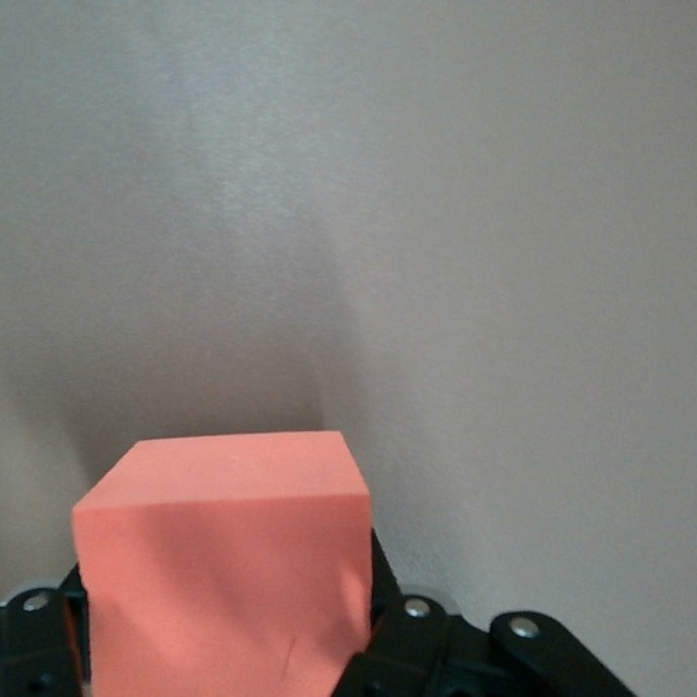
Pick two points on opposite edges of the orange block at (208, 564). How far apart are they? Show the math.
Real span ≈ 6.1 cm
Opposite edges: (80, 564), (371, 564)
Span in pixels = 371 - 80 = 291 px
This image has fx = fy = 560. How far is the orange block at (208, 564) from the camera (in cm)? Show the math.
Distance = focal length · real span / span in pixels = 560 · 6.1 / 291 = 11.7 cm
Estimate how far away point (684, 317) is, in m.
0.18
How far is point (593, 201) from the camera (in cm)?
18.1
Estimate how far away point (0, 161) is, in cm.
17.5
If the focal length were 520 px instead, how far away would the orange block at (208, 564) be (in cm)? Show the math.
Distance = focal length · real span / span in pixels = 520 · 6.1 / 291 = 10.9 cm
